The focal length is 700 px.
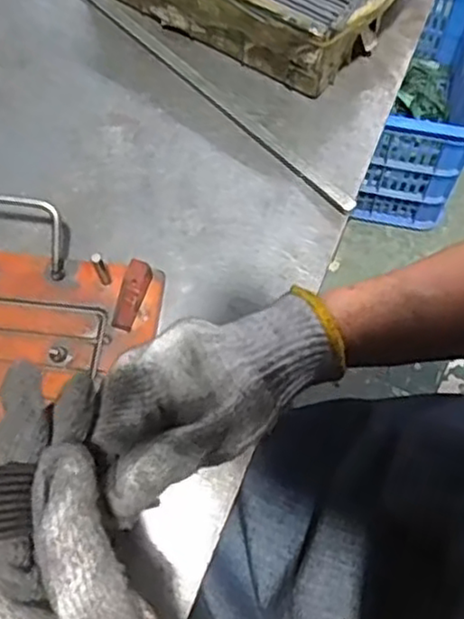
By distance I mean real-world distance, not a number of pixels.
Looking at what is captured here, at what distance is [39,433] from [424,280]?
19.8 centimetres

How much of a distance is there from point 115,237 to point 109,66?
0.148 meters

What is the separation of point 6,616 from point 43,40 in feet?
1.472

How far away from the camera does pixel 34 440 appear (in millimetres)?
256

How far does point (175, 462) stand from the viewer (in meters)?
0.314

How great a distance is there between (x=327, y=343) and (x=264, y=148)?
0.221m

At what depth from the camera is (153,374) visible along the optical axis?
31.2cm

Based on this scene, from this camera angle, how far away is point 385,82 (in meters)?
0.528

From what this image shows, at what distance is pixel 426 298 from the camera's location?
34.2 cm

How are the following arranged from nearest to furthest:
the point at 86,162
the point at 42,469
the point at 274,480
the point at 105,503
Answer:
the point at 42,469 < the point at 105,503 < the point at 86,162 < the point at 274,480

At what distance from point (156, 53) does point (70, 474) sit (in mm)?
382

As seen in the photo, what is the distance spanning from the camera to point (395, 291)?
0.342m

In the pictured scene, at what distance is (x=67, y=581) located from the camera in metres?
0.245

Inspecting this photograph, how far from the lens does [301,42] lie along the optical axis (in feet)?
1.532

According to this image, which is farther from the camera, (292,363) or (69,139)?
(69,139)

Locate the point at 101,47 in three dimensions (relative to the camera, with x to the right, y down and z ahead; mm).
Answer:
(-102, -205, 543)

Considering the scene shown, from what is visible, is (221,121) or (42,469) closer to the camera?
(42,469)

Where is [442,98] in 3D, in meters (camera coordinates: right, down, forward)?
(0.414, -0.414, 1.333)

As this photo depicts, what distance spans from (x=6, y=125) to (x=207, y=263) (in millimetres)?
186

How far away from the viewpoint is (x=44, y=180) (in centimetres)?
50.1

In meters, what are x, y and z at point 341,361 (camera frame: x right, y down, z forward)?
(0.053, 0.025, 0.338)

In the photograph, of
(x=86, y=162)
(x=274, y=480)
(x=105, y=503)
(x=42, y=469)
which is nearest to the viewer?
(x=42, y=469)

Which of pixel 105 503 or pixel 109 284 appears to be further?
pixel 109 284
